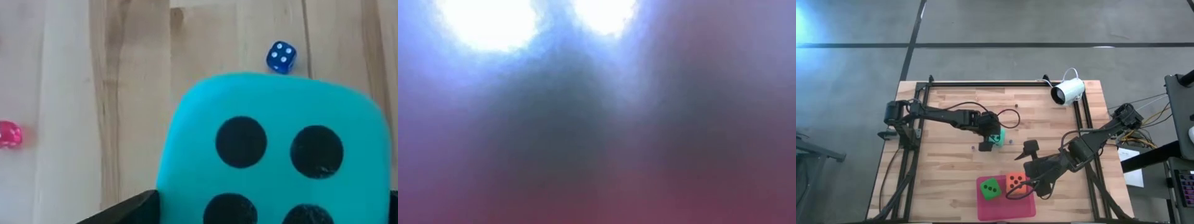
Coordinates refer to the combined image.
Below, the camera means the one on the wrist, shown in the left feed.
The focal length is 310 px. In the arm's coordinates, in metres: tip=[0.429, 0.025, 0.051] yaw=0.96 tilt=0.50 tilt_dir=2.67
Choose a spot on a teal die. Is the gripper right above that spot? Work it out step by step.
Teal die: pixel (270, 193)
Spot straight below the gripper: (273, 202)
Error right in the image ≈ -0.001 m
Error up in the image ≈ 0.003 m
Image right, in the arm's axes = (cos(yaw), sin(yaw)) = (cos(0.96), sin(0.96)) = (0.574, 0.819)
Image up, in the arm's axes = (-sin(yaw), cos(yaw)) = (-0.819, 0.574)
Move = error right * image right + error up * image up = -0.001 * (0.574, 0.819) + 0.003 * (-0.819, 0.574) = (-0.003, 0.001) m
New position = tip + move = (0.429, 0.025) + (-0.003, 0.001) = (0.426, 0.026) m
Length of the move = sqrt((-0.003)^2 + 0.001^2) = 0.003 m
Lined up (within 0.02 m)? 0.003 < 0.02, so yes
